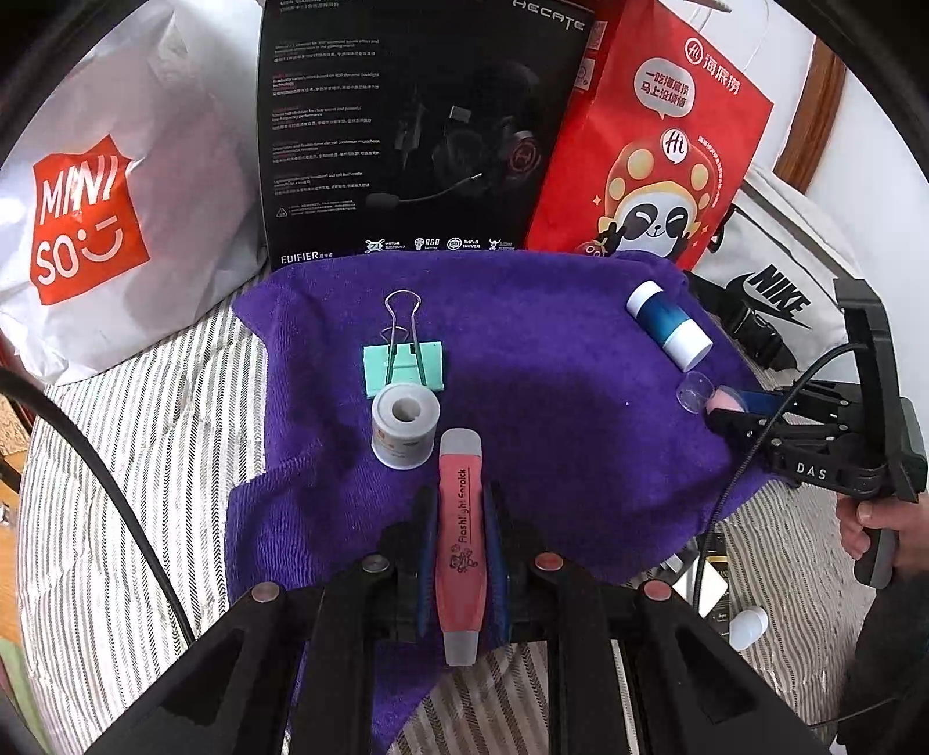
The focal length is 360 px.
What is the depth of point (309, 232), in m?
0.21
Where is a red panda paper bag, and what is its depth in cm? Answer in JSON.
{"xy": [656, 146], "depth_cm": 19.9}
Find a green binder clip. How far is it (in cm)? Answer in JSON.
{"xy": [404, 360], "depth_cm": 18.0}
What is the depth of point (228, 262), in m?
0.20
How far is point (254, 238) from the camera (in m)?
0.21
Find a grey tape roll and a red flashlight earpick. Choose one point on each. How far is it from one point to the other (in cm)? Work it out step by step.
Grey tape roll: pixel (405, 425), depth ≈ 14.4 cm
Red flashlight earpick: pixel (462, 540), depth ≈ 10.9 cm
Offset in the image plane ≈ 4.2 cm
Depth offset = 14.4 - 10.9 = 3.5 cm
Total distance = √(offset in the image plane² + depth offset²) = √(4.2² + 3.5²) = 5.5 cm
